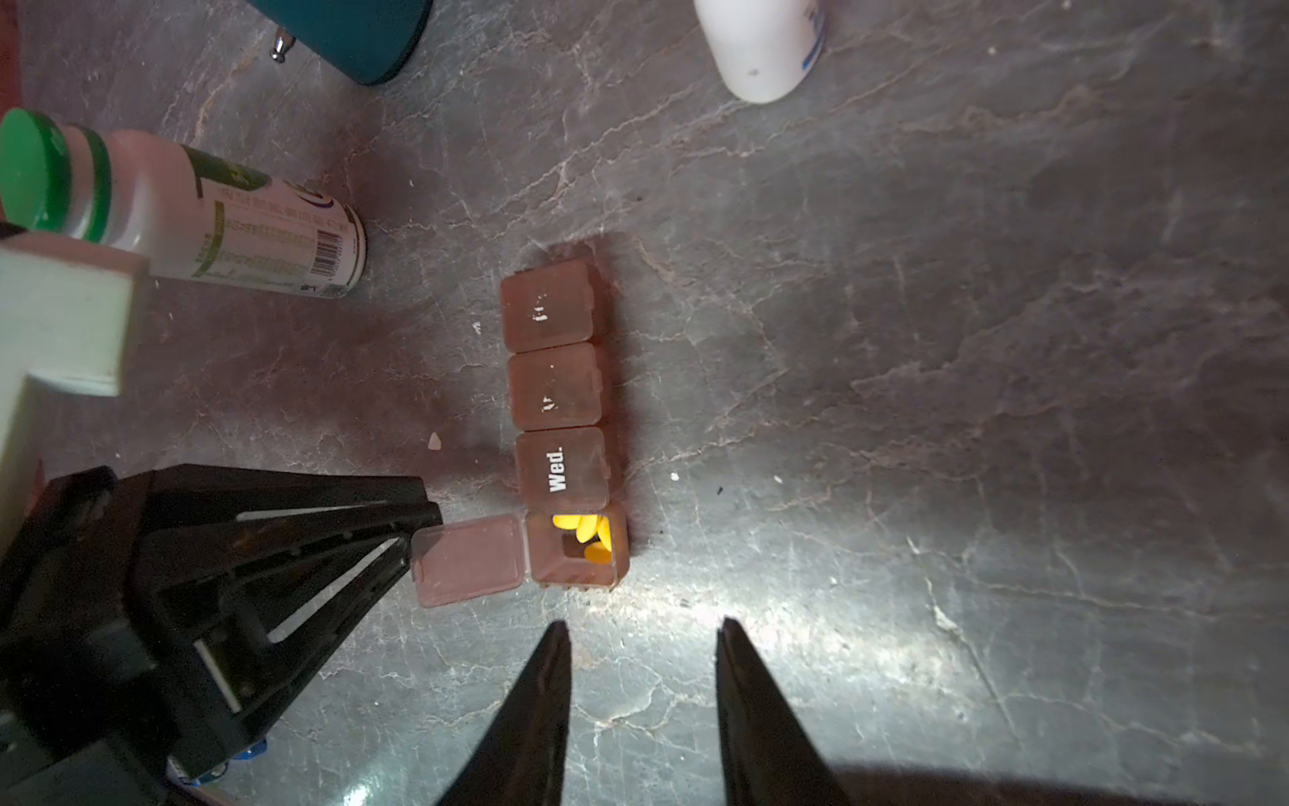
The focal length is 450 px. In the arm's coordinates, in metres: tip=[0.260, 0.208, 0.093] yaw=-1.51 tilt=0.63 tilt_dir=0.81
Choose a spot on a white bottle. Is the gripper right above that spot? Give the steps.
White bottle: pixel (131, 191)
Spot straight below the gripper: (730, 534)
Offset right in the image: about -0.192 m
Offset up in the image: about 0.117 m
Image right, in the arm's axes = (cos(yaw), sin(yaw)) = (cos(-1.51), sin(-1.51)) = (0.061, -0.998)
Image up, in the arm's axes = (-sin(yaw), cos(yaw)) = (0.998, 0.061)
Move = offset right * image right + offset up * image up = -0.192 * (0.061, -0.998) + 0.117 * (0.998, 0.061) = (0.105, 0.199) m
New position = tip + move = (0.260, 0.208) + (0.105, 0.199) = (0.365, 0.407) m
Length of the move = sqrt(0.105^2 + 0.199^2) = 0.225 m
Lined up (within 0.02 m)? 0.225 >= 0.02, so no
